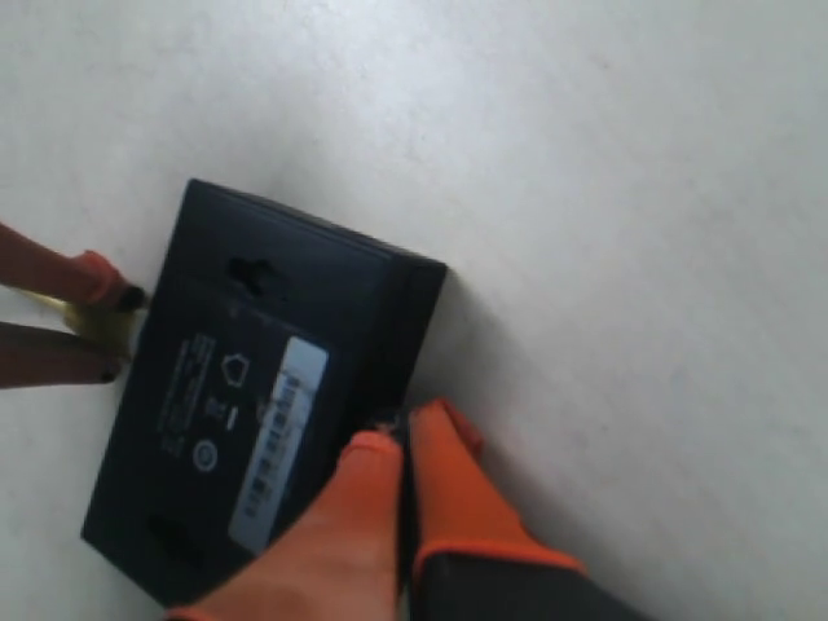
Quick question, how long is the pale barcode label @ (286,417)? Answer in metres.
0.038
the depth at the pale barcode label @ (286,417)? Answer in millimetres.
110
